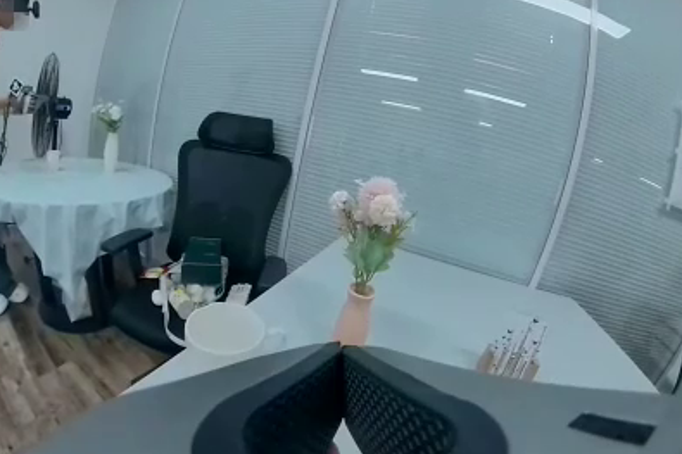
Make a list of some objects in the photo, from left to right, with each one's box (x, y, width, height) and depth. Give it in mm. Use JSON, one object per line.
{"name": "black office chair", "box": [102, 112, 190, 244], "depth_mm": 1112}
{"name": "white flower vase", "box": [104, 131, 15, 43], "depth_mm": 1100}
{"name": "white mug", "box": [178, 302, 107, 59], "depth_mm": 331}
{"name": "pink flower vase", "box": [332, 285, 43, 62], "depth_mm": 392}

